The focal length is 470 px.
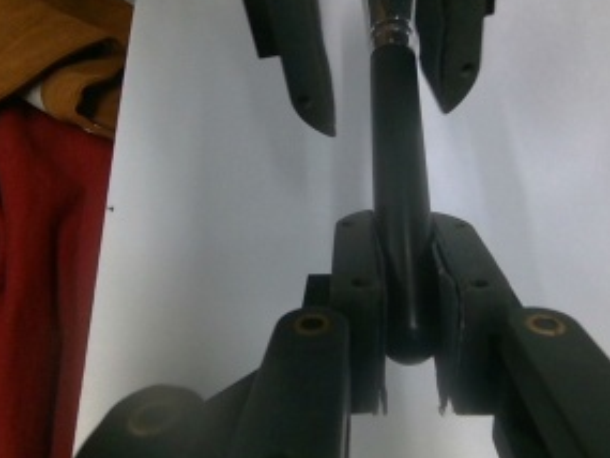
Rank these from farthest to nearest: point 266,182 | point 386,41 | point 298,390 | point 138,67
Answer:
1. point 138,67
2. point 266,182
3. point 386,41
4. point 298,390

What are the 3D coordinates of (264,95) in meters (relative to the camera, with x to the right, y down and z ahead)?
(-0.015, -0.051, 0.179)

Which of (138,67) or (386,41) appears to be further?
(138,67)

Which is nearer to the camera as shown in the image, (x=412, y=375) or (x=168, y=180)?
(x=412, y=375)

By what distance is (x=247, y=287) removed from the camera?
0.162 meters

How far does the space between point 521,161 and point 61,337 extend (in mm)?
208

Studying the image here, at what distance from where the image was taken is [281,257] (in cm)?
16.3

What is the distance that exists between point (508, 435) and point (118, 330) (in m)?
0.137

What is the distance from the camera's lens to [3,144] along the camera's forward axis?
23.0 centimetres

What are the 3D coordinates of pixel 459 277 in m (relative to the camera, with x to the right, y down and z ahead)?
(0.025, 0.008, 0.072)

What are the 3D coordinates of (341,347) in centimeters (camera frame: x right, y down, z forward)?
(0.5, 1.6, 6.3)

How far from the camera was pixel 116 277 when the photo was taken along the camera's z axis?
17.0cm

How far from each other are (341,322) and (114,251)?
127 millimetres

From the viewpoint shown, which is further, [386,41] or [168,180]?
[168,180]

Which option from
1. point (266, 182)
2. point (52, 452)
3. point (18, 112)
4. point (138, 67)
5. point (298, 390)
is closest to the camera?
point (298, 390)

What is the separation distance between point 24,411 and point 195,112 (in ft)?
0.467

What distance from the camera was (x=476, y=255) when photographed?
3.10 inches

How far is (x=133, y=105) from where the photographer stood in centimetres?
18.7

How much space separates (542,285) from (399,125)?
9.0 cm

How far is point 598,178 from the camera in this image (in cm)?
15.0

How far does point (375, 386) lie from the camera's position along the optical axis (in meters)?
0.074

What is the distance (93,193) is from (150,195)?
0.083 meters

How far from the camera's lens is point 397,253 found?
84 millimetres
